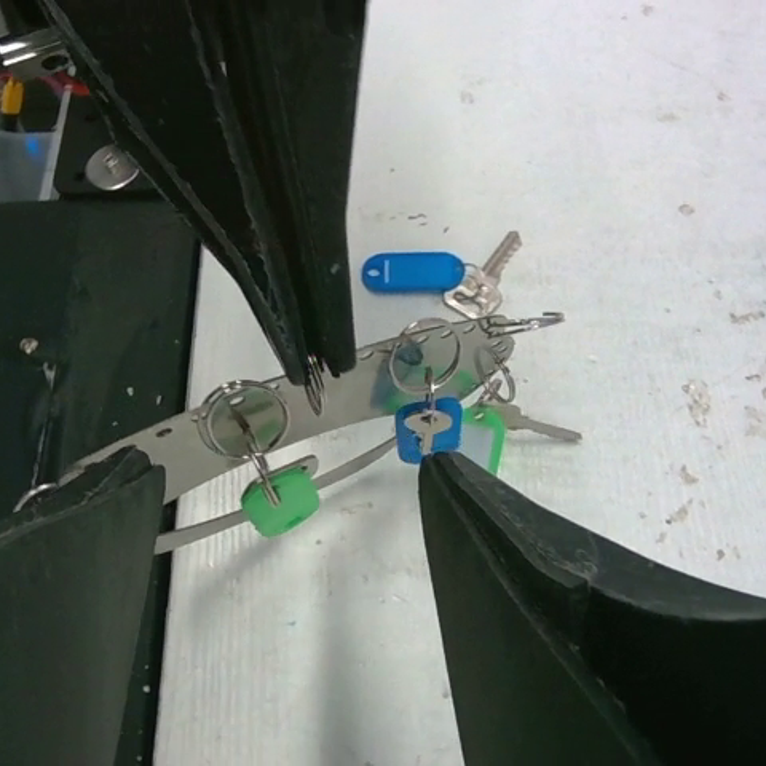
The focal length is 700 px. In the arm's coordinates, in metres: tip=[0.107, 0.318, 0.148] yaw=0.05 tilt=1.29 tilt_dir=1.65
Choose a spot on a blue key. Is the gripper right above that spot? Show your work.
Blue key: pixel (398, 272)
Spot straight below the gripper: (327, 574)
Error right in the image ≈ 0.036 m
Error up in the image ≈ 0.139 m
Image right, in the arm's axes = (cos(yaw), sin(yaw)) = (cos(0.05), sin(0.05)) = (0.999, 0.050)
Image up, in the arm's axes = (-sin(yaw), cos(yaw)) = (-0.050, 0.999)
Move = error right * image right + error up * image up = 0.036 * (0.999, 0.050) + 0.139 * (-0.050, 0.999) = (0.029, 0.141) m
New position = tip + move = (0.107, 0.318) + (0.029, 0.141) = (0.136, 0.459) m
Length of the move = sqrt(0.029^2 + 0.141^2) = 0.144 m
Lined up (within 0.02 m)? 0.144 >= 0.02, so no
